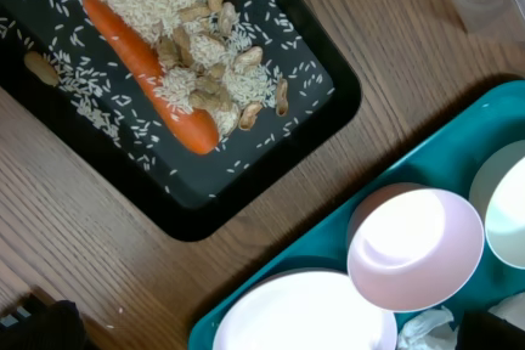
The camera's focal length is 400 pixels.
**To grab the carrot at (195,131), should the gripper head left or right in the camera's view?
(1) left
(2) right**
1

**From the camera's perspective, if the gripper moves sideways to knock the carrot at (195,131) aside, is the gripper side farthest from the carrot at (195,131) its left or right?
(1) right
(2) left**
1

